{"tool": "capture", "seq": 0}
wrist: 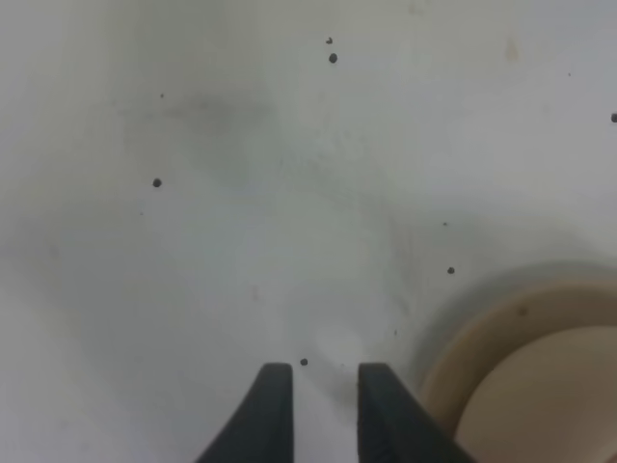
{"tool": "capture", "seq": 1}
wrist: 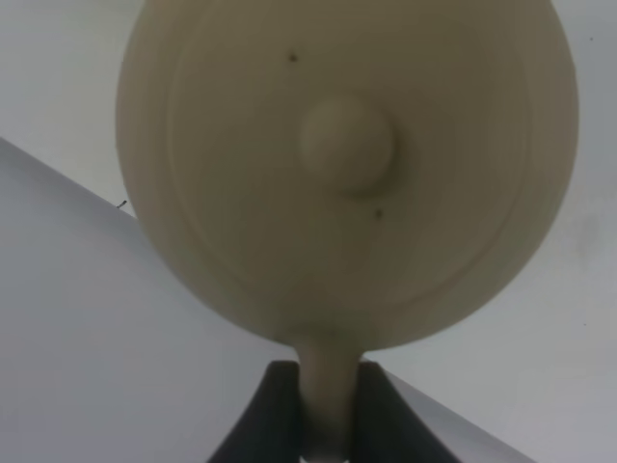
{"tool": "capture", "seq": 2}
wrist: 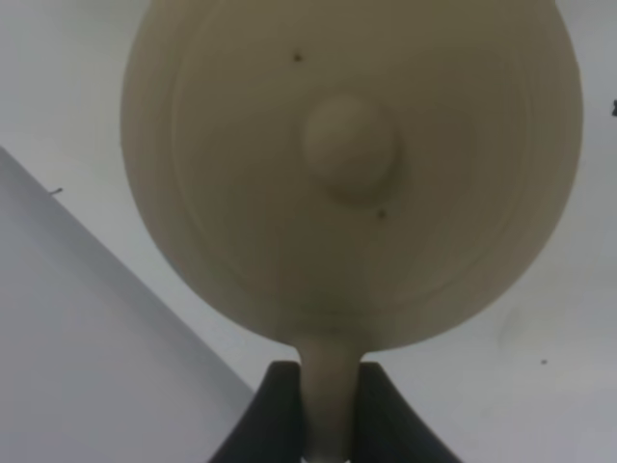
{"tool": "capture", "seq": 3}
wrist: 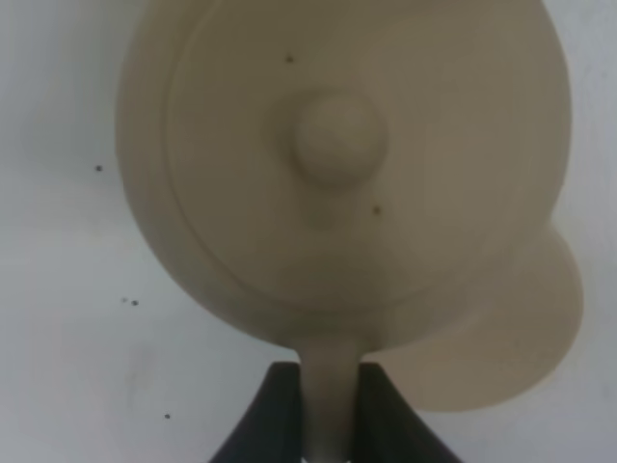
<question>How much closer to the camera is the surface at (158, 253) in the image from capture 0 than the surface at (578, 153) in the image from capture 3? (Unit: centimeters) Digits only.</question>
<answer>5.0</answer>
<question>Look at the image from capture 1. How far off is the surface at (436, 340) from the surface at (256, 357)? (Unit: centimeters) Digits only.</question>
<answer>11.0</answer>
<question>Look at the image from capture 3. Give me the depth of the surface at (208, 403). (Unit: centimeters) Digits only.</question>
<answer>29.9</answer>
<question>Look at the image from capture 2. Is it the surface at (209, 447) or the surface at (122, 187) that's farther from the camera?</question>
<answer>surface at (209, 447)</answer>
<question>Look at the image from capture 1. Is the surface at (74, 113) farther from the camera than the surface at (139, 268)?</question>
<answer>no</answer>
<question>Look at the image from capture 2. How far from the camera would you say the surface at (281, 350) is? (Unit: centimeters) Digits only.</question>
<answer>32.0</answer>
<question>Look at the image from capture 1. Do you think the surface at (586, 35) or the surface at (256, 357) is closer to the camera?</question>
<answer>surface at (586, 35)</answer>
